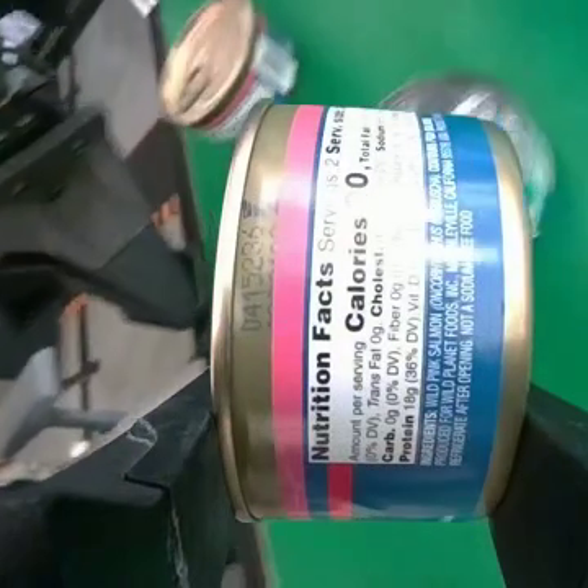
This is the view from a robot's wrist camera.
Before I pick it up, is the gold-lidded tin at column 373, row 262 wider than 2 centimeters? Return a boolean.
True
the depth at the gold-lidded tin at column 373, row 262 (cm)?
7 centimeters
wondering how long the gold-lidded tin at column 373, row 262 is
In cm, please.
7 centimeters
